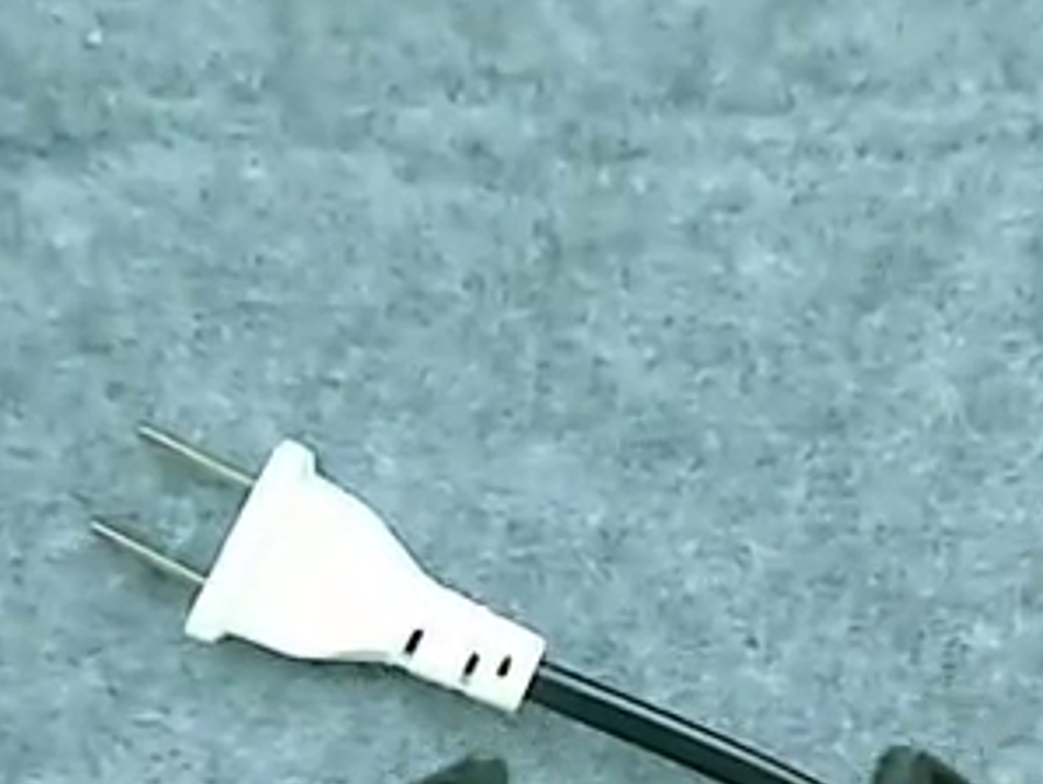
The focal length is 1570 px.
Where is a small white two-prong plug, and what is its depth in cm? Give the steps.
Location: (309, 582)
Opposite edges: (301, 659), (340, 489)
Size in pixels = sqrt((340 - 301)^2 + (659 - 489)^2) = 174 px
Actual size: about 2.0 cm
Distance = focal length * actual size / size in pixels = 1570 * 2.0 / 174 = 18.0 cm
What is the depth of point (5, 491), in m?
0.18
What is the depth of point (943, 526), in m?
0.20
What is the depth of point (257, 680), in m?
0.19
